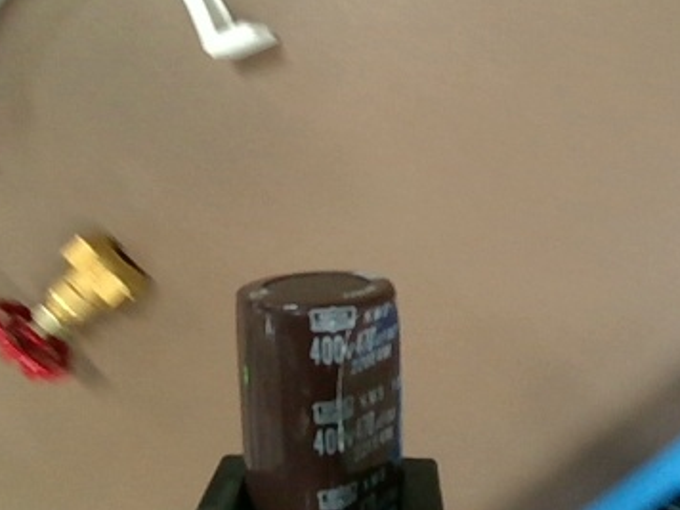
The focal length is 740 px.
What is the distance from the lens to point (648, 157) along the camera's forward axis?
0.328m

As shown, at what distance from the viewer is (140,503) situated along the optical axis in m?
0.419

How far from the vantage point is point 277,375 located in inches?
5.14

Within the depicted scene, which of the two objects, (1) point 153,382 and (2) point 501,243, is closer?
(2) point 501,243

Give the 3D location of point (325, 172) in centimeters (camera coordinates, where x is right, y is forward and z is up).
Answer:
(-0.7, 36.5, 4.0)

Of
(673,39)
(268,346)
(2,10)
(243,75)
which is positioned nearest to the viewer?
(268,346)

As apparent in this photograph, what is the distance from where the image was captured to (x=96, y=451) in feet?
1.378

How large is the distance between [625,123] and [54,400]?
0.335 meters

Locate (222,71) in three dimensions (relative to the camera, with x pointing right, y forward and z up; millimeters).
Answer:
(-58, 369, 91)

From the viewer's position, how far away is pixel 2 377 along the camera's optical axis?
42.7 centimetres

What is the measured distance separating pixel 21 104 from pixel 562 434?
0.327 meters

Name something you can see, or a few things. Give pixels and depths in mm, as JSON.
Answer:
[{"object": "electrolytic capacitor", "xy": [318, 467], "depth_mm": 132}]

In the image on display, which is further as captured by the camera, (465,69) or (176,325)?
(176,325)

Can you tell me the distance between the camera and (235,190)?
0.377 m

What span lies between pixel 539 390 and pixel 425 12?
188mm

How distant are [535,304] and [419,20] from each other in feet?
0.476

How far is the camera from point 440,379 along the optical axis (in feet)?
1.205

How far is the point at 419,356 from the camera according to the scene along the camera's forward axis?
0.368 metres
